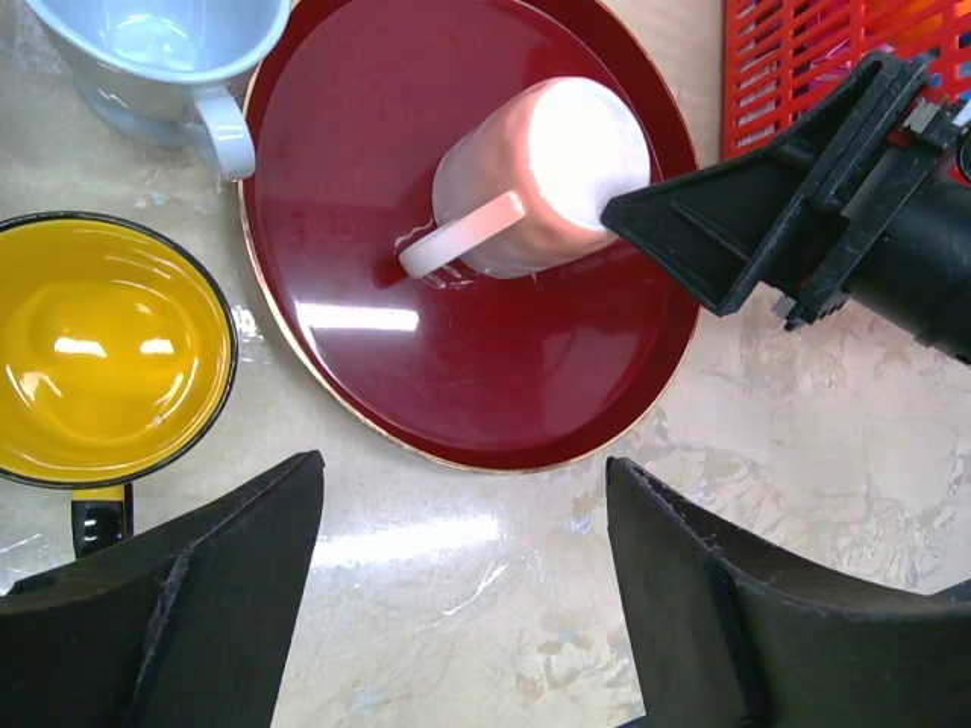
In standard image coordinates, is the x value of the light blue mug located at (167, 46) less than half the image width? Yes.
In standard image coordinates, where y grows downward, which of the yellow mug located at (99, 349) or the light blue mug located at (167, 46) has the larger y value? The yellow mug.
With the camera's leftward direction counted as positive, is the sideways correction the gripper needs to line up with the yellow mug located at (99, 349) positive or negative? Positive.
